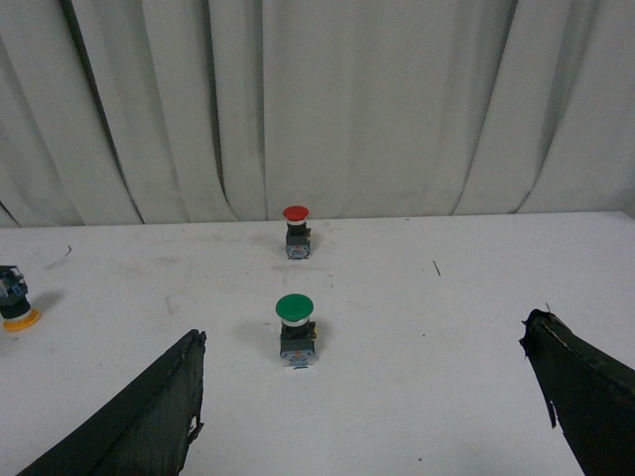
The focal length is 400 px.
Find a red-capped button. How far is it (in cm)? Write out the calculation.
Location: (294, 213)
Opposite edges: (283, 213), (309, 213)
Size in pixels = 309 - 283 = 26 px
Real size ≈ 3.8 cm
Distance = focal length × real size / size in pixels = 400 × 3.8 / 26 = 58.5 cm
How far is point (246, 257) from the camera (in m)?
0.61
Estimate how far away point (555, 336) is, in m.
0.09
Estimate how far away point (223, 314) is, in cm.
50.1
